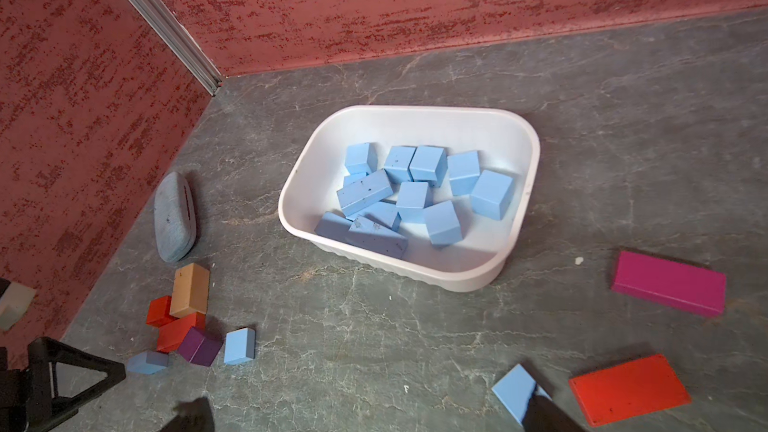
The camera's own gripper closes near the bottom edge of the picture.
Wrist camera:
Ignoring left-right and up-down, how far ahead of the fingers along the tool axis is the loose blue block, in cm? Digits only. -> 10.6
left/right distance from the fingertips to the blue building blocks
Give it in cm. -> 4.7 right
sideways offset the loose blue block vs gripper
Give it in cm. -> 11.0 right
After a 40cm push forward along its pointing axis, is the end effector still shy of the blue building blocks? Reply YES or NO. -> NO
